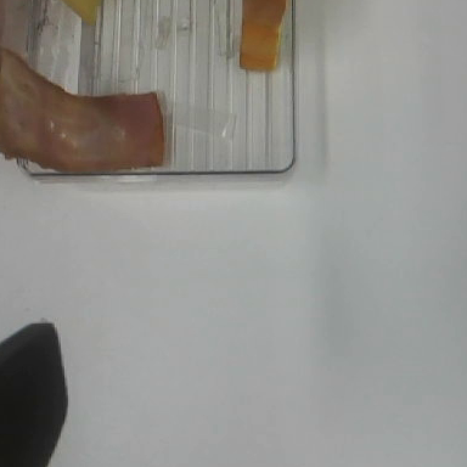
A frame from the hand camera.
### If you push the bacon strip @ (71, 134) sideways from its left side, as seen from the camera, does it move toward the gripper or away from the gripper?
toward the gripper

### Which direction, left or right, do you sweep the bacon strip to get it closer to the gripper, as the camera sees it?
right

